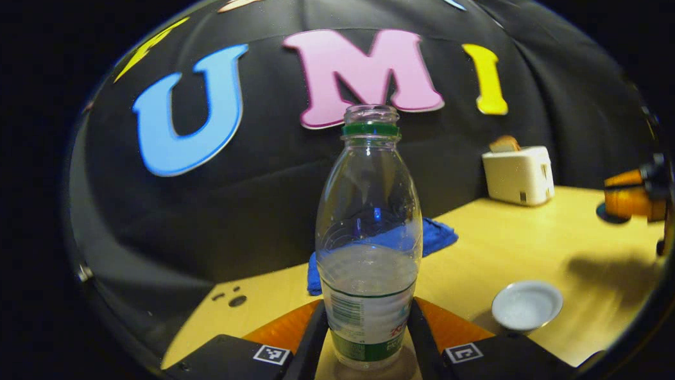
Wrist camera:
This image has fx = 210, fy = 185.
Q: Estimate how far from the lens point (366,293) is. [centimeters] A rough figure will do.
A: 9
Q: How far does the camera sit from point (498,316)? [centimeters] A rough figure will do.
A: 11
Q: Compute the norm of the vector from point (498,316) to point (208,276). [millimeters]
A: 603
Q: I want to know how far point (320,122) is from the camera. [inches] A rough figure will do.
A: 15
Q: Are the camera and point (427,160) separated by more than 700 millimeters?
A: No
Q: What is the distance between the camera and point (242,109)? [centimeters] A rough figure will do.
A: 36
